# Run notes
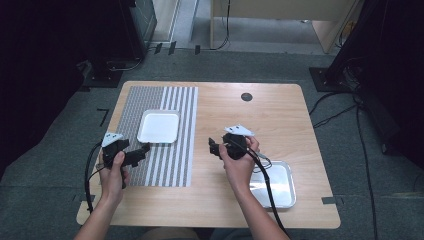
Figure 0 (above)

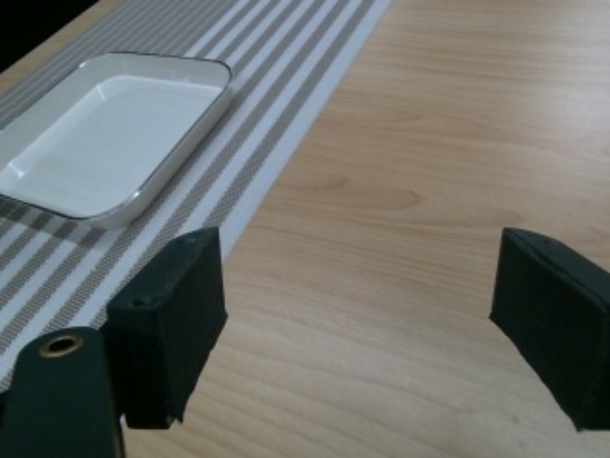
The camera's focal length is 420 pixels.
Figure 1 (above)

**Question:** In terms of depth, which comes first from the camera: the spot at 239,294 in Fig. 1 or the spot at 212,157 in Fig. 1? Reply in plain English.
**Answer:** The spot at 239,294 in Fig. 1 is closest.

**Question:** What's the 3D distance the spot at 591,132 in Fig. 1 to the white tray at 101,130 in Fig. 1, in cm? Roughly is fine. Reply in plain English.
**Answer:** About 32 centimetres, straight-line.

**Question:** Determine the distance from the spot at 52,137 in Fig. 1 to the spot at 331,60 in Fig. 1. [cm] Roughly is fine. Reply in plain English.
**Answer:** Straight line: 22 centimetres.

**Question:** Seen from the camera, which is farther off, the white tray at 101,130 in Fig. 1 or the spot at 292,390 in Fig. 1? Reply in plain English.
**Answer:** The white tray at 101,130 in Fig. 1 is further.

